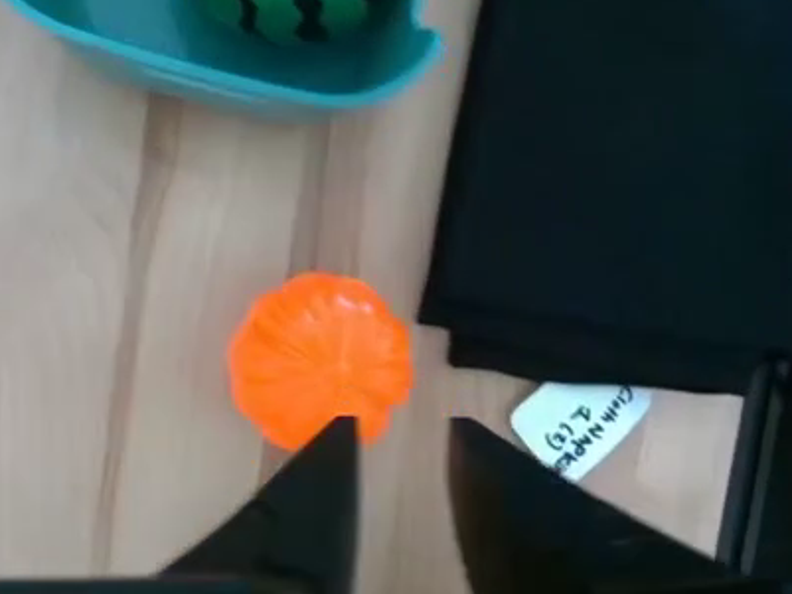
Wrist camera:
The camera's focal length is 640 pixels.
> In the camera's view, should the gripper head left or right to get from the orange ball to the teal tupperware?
Left
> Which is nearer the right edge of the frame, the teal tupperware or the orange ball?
The orange ball
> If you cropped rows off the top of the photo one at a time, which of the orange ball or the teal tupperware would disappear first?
The teal tupperware
